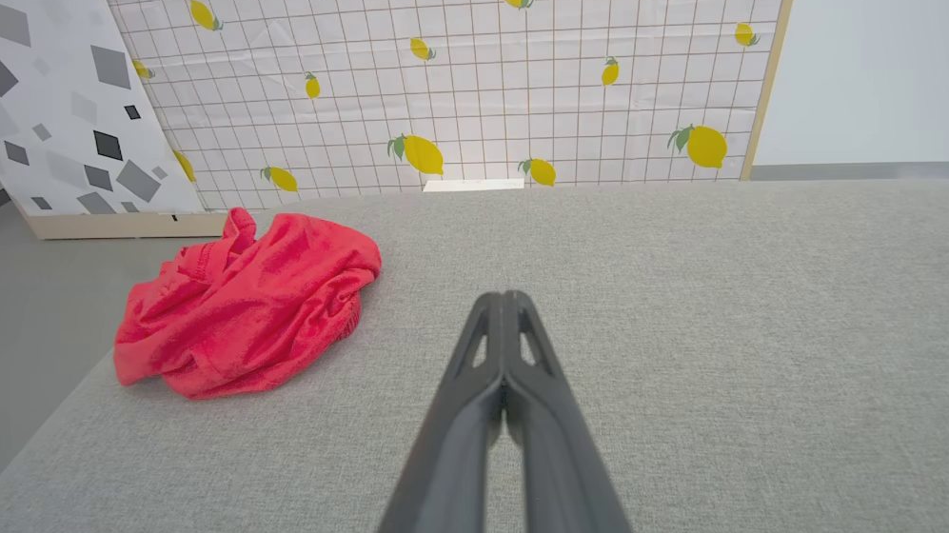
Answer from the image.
[INFO] the garment at (247, 305)_width: 155mm
